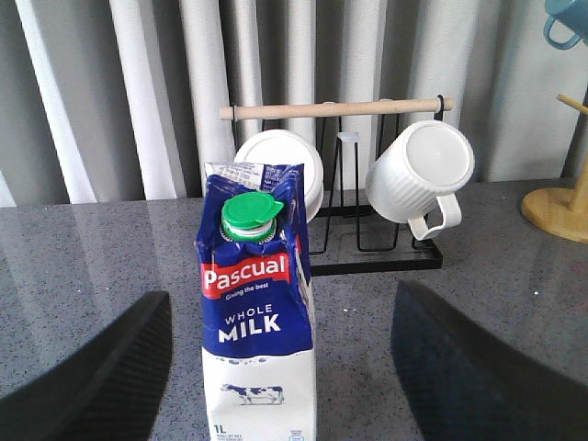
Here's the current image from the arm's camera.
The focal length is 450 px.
Prompt: Could you estimate the x, y, z coordinates of the cup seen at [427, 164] relative to the camera? I'd like them in inches, and the axes are x right, y down, z forward.
Response: (4.9, -1.3, 16.6)

